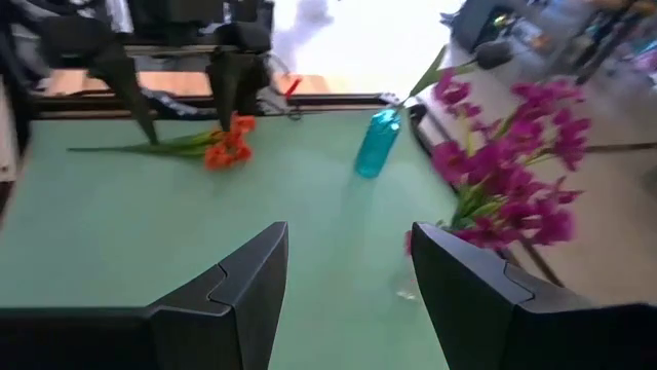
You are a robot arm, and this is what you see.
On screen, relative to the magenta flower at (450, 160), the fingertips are lower.
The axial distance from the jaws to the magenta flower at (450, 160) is 0.179 m.
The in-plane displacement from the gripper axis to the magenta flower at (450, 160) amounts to 0.095 m to the right and 0.028 m down.
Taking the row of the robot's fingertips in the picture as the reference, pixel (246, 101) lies above it.
